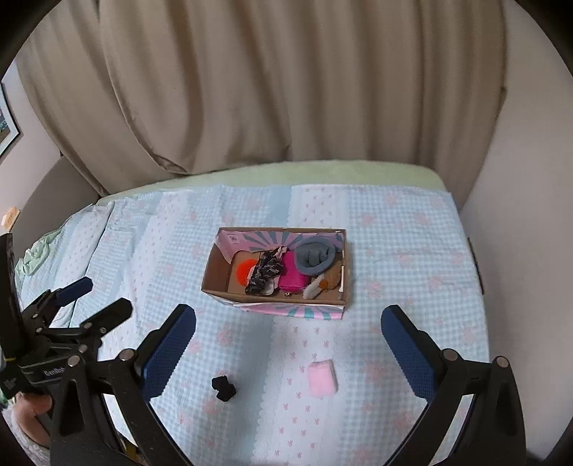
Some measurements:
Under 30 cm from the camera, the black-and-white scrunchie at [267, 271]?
No

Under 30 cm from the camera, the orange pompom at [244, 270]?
No

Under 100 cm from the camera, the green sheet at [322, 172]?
Yes

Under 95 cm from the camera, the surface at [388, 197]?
Yes

